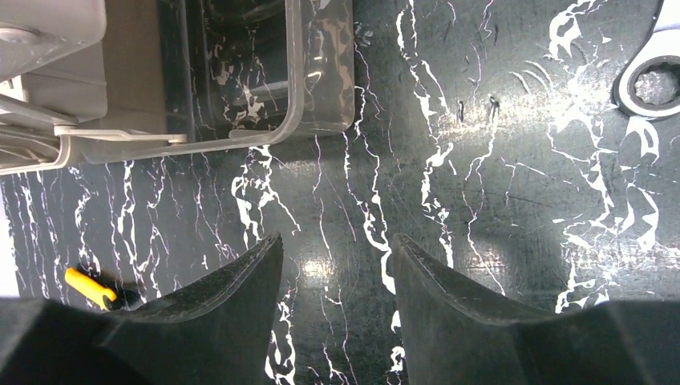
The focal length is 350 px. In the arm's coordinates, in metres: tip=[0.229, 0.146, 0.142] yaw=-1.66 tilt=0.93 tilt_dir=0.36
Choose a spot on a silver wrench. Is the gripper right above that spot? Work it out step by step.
Silver wrench: at (659, 51)
Going straight down, the gripper lands at: (415, 209)
Gap right in the picture ≈ 0.135 m
Gap up in the picture ≈ 0.090 m
Picture right, in the arm's axes = (cos(yaw), sin(yaw)) = (cos(-1.66), sin(-1.66)) = (-0.089, -0.996)
Picture up, in the arm's axes = (-sin(yaw), cos(yaw)) = (0.996, -0.089)
Move = gap right × picture right + gap up × picture up = 0.135 × (-0.089, -0.996) + 0.090 × (0.996, -0.089) = (0.078, -0.142) m
Goal = tip + move = (0.229, 0.146) + (0.078, -0.142) = (0.307, 0.004) m
Length of the move = √(0.078² + (-0.142)²) = 0.162 m
Lined up (within 0.02 m)? 0.162 ≥ 0.02, so no
